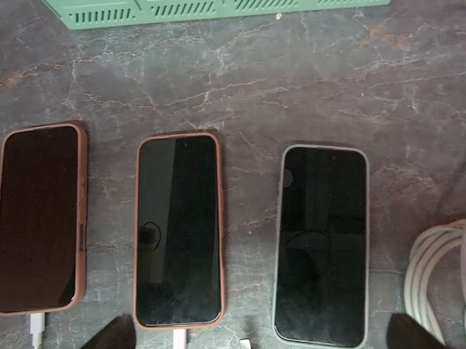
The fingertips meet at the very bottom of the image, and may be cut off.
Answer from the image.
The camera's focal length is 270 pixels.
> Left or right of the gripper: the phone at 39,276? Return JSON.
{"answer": "left"}
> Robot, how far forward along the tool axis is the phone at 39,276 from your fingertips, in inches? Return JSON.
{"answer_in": 4.0}
